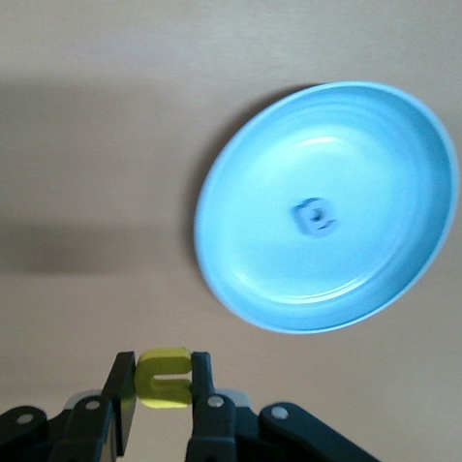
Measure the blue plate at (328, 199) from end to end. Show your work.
Actual size ≈ 19.7 cm
Edge pixels: (227, 306), (425, 108)
Size in the image = √((425 − 227)² + (306 − 108)²) = 280 px
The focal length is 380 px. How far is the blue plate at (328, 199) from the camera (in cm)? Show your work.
Depth = focal length × actual size ÷ size in the image = 380 × 19.7 ÷ 280 = 26.7 cm
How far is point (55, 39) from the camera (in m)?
0.230
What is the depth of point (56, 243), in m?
0.282
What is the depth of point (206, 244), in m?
0.277
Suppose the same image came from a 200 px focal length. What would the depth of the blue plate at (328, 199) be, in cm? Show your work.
Depth = focal length × actual size ÷ size in the image = 200 × 19.7 ÷ 280 = 14.1 cm
